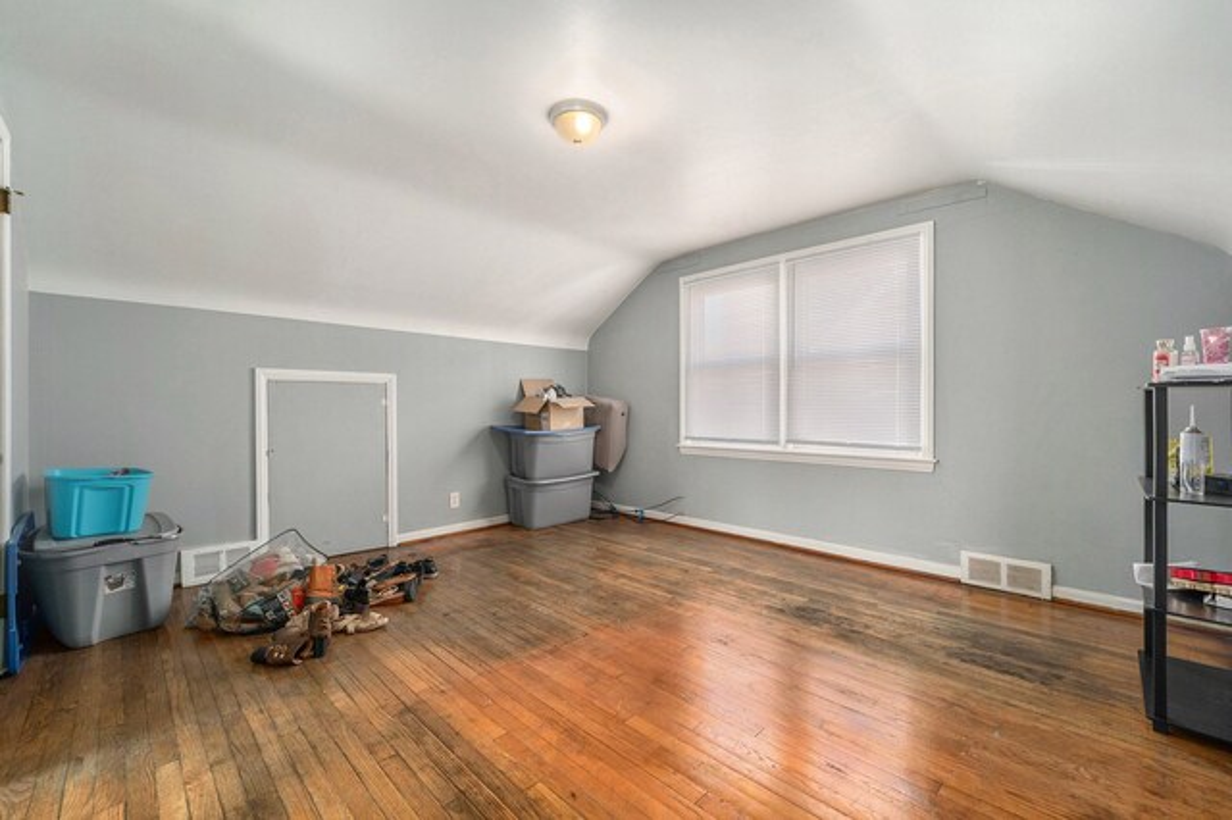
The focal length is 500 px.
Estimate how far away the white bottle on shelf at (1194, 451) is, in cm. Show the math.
Endpoints: (1194, 406), (1194, 497)
True size ≈ 32.3 cm
Size in pixels = 497 − 406 = 91 px
Distance from the camera = focal length × true size ÷ size in pixels = 500 × 32.3 ÷ 91 = 177.5 cm
